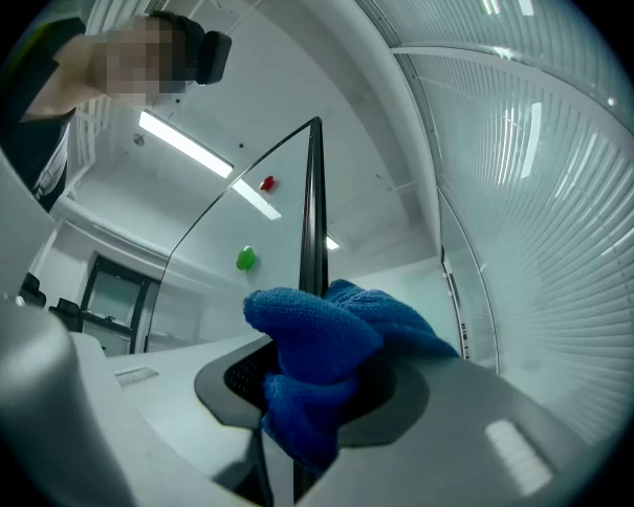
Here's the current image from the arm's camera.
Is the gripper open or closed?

Closed around an item

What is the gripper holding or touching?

It is holding a blue cloth.

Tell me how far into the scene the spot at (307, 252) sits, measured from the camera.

13.7 centimetres

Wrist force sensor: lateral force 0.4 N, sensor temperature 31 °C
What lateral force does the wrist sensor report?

0.4 N

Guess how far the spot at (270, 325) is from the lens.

6.4 centimetres

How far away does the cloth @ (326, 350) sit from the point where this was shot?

6.2 centimetres

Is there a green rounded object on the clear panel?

Yes, there is a green rounded object on the panel.

